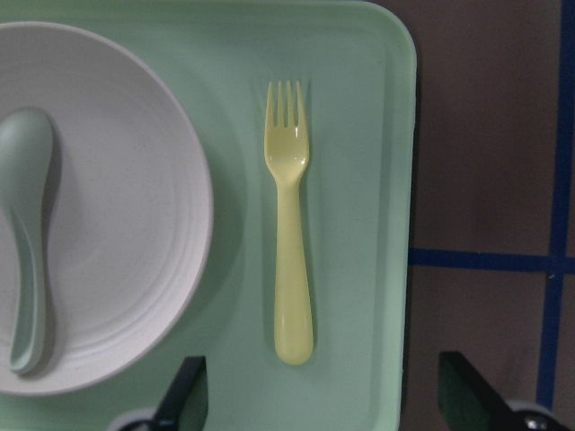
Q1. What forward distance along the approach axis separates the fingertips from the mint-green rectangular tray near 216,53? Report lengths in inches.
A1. 3.9 inches in the pointing direction.

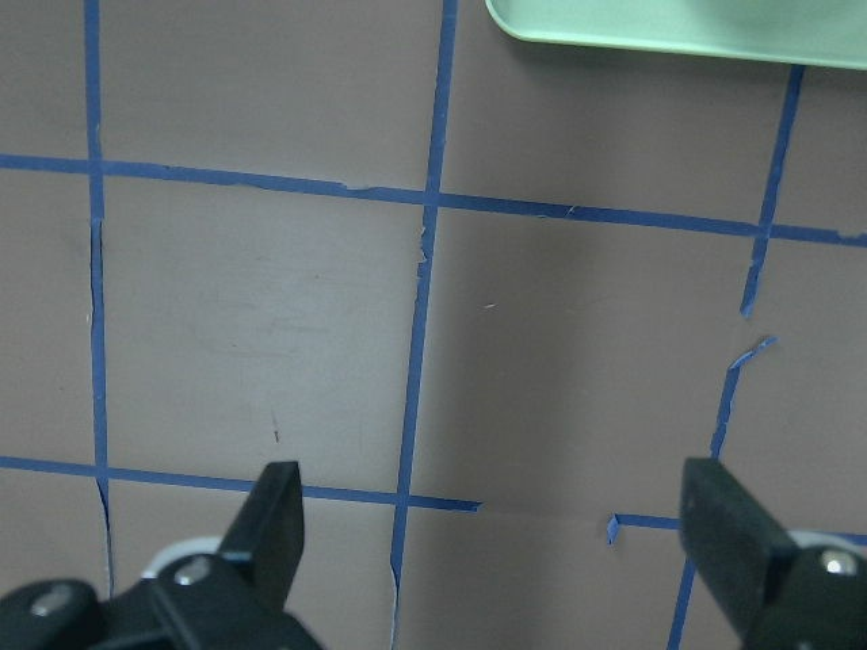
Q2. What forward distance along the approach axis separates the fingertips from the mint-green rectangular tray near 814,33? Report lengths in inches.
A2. 12.2 inches in the pointing direction.

